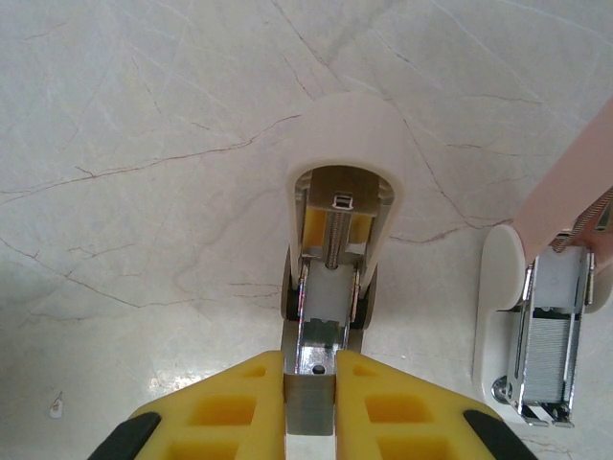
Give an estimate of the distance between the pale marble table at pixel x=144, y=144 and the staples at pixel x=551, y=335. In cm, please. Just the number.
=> 14.6
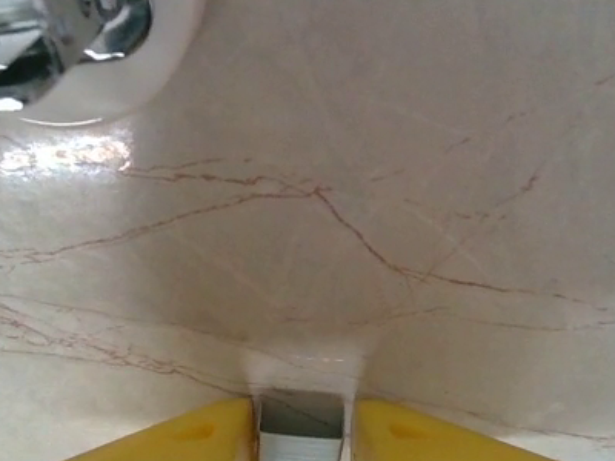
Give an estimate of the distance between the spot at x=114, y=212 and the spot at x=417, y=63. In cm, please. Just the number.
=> 3.9
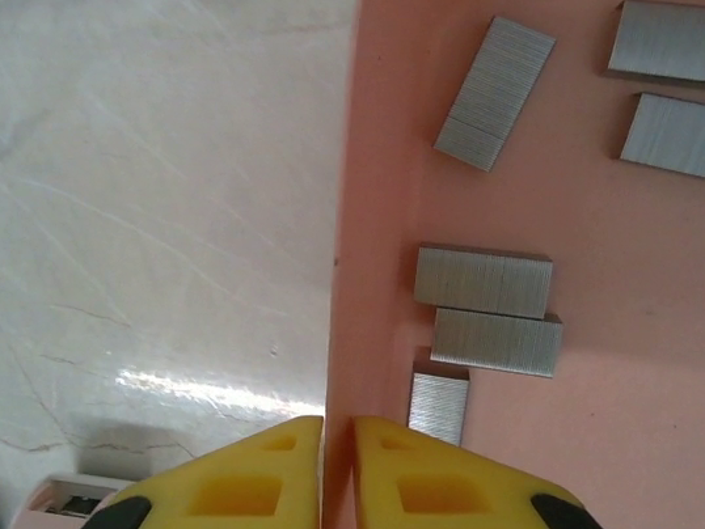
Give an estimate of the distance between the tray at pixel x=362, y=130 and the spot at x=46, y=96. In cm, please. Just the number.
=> 9.0
